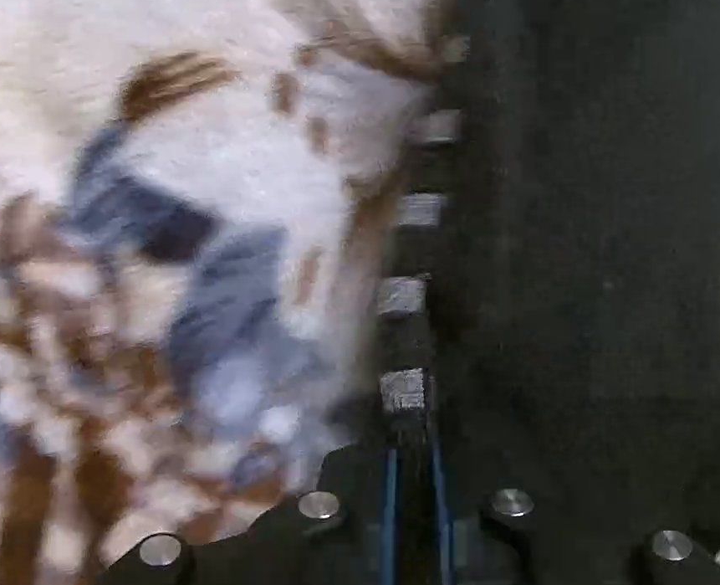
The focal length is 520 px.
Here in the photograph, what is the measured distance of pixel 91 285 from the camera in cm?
11.9

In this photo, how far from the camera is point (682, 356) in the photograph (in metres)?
0.162

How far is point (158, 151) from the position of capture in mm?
119

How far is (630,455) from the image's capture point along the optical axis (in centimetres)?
15.8

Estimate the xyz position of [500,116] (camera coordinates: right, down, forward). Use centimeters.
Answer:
(3.9, -4.9, 13.4)

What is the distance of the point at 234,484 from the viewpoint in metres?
0.136

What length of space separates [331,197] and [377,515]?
3.17 inches

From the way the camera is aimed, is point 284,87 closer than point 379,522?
No

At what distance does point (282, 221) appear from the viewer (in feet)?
0.424

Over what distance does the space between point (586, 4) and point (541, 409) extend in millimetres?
132

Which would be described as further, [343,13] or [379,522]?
[343,13]

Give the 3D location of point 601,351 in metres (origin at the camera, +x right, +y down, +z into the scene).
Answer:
(0.077, 0.020, 0.151)

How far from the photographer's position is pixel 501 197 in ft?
0.447

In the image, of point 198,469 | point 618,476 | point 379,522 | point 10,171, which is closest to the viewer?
point 379,522

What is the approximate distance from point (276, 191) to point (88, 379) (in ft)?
0.234

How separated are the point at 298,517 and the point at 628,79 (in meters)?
0.161

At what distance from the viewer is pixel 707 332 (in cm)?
16.5

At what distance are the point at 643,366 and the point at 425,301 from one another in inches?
3.39

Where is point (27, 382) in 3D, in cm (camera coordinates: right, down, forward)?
(-9.2, 2.5, 11.8)

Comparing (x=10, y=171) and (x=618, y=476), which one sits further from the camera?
(x=618, y=476)

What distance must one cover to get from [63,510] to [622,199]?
7.86 inches

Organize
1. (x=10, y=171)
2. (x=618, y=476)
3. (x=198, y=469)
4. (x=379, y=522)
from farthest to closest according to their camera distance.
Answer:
(x=618, y=476), (x=198, y=469), (x=10, y=171), (x=379, y=522)

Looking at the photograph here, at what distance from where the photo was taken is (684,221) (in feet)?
0.515
